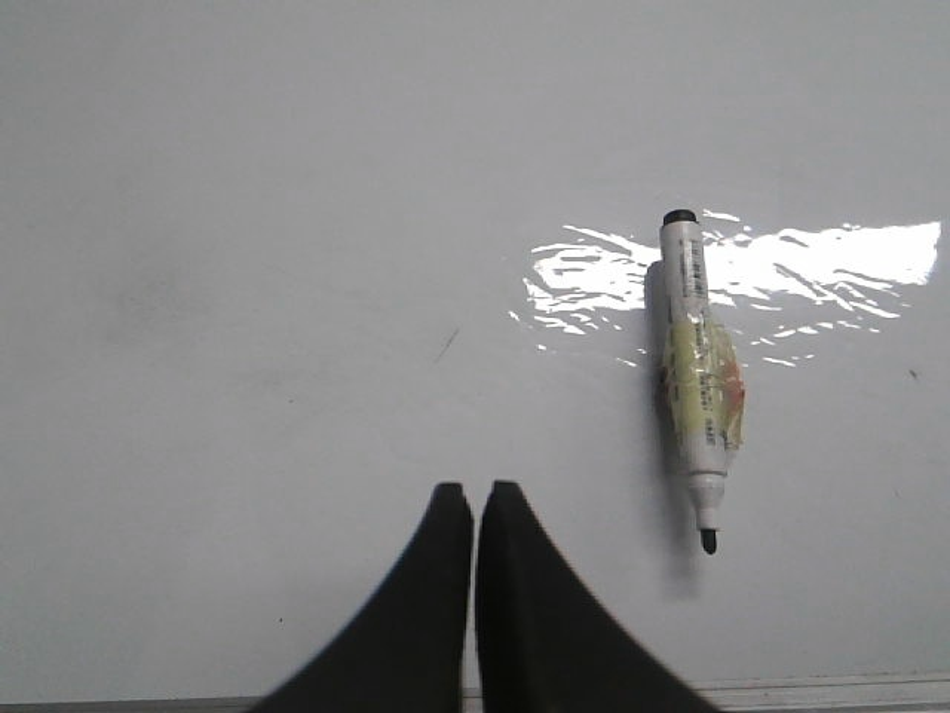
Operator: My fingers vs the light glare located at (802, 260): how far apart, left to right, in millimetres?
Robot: 139 millimetres right.
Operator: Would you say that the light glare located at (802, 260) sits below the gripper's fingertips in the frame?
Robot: No.
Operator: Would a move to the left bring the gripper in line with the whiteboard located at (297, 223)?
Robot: Yes.
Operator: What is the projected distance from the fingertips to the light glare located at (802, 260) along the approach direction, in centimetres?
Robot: 19.7 centimetres.
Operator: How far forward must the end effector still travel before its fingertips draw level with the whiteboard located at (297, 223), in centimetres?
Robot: 22.5 centimetres.
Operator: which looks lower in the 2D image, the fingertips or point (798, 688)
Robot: Point (798, 688).
